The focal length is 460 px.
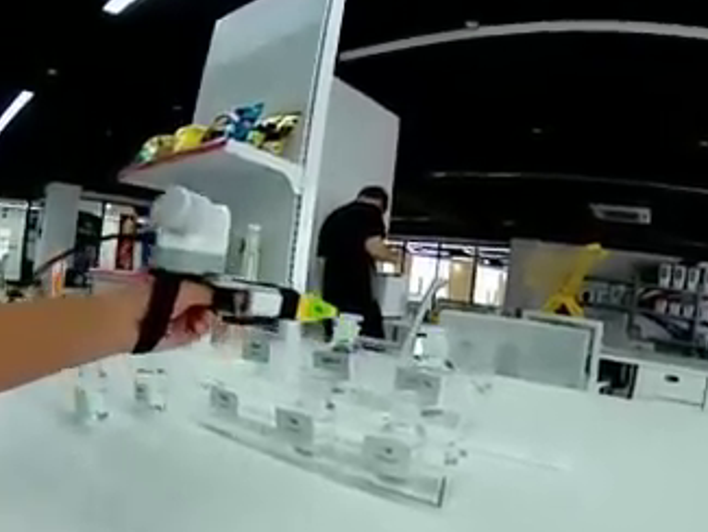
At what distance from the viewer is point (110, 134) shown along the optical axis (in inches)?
187.77

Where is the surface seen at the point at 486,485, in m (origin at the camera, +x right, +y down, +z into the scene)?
(0.140, 0.225, 0.426)

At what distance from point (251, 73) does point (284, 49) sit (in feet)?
0.570

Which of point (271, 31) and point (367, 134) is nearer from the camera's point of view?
point (271, 31)

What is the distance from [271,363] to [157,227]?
22.7cm

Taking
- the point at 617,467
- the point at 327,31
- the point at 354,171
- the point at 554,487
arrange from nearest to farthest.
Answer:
the point at 554,487 → the point at 617,467 → the point at 327,31 → the point at 354,171

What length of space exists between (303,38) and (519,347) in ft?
3.985

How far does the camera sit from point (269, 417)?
482 mm

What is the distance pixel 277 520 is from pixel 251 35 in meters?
1.772

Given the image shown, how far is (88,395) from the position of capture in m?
0.467

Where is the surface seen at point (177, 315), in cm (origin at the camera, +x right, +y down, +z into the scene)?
(-16.3, 4.2, 40.1)

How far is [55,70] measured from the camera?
3.302 metres

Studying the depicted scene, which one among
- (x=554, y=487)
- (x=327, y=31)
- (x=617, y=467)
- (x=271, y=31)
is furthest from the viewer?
(x=271, y=31)

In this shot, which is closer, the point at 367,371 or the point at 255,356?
the point at 367,371

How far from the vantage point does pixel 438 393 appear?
1.398 ft

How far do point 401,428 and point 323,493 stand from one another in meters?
0.099

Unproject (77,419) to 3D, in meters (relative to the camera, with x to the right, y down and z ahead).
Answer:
(-0.339, 0.174, 0.463)

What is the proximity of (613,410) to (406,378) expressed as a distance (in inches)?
25.60

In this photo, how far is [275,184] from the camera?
1.385 m

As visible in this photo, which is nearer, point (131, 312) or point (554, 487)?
point (131, 312)

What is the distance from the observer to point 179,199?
386mm

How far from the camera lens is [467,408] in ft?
1.344

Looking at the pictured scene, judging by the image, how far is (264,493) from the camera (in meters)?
0.364
